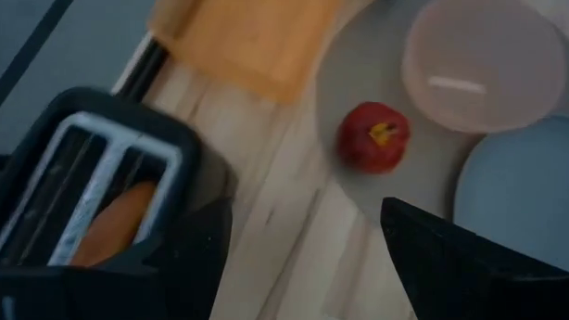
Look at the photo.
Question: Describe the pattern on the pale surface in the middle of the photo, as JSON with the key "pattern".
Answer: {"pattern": "wood grain in light and darker strips"}

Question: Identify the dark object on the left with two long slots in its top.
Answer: It is a toaster.

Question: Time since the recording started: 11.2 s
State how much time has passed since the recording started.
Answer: 11.2 seconds

Question: Please identify which of point [43, 37] and the spot near [112, 222] is nearest the camera.
Answer: spot near [112, 222]

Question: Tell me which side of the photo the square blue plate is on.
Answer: Right side, but it's round, not square.

Question: What's the z-distance of point [310, 41] from the camera (m)?
Answer: 0.397

